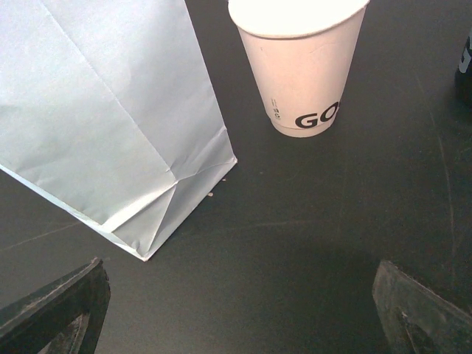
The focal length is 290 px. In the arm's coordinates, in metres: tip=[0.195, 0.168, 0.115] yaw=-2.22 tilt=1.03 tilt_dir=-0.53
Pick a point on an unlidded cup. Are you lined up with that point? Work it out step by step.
Unlidded cup: pixel (299, 42)
Going straight down, the gripper lands at: (274, 318)
Gap right in the image: about 0.033 m
Gap up in the image: about 0.132 m
Image right, in the arm's axes = (cos(yaw), sin(yaw)) = (cos(-2.22), sin(-2.22)) = (-0.605, -0.797)
Image up, in the arm's axes = (-sin(yaw), cos(yaw)) = (0.797, -0.605)
Move = gap right * image right + gap up * image up = 0.033 * (-0.605, -0.797) + 0.132 * (0.797, -0.605) = (0.085, -0.106) m
New position = tip + move = (0.195, 0.168) + (0.085, -0.106) = (0.280, 0.062) m
Length of the move = sqrt(0.085^2 + (-0.106)^2) = 0.136 m
Lined up (within 0.02 m)? 0.136 >= 0.02, so no
